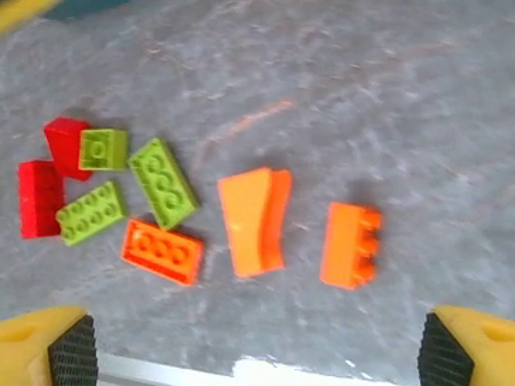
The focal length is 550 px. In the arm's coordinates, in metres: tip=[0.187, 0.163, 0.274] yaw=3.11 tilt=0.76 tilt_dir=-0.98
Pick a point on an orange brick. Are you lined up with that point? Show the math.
Orange brick: pixel (351, 246)
Spot straight below the gripper: (474, 237)
Error right in the picture ~ -0.064 m
Error up in the picture ~ -0.005 m
Picture right, in the arm's axes = (cos(yaw), sin(yaw)) = (cos(3.11), sin(3.11)) = (-1.000, 0.032)
Picture up, in the arm's axes = (-sin(yaw), cos(yaw)) = (-0.032, -1.000)
Move = error right * picture right + error up * picture up = -0.064 * (-1.000, 0.032) + (-0.005) * (-0.032, -1.000) = (0.064, 0.003) m
New position = tip + move = (0.187, 0.163) + (0.064, 0.003) = (0.251, 0.166) m
Length of the move = sqrt(0.064**2 + 0.003**2) = 0.064 m
Lined up (within 0.02 m)? 0.064 >= 0.02, so no
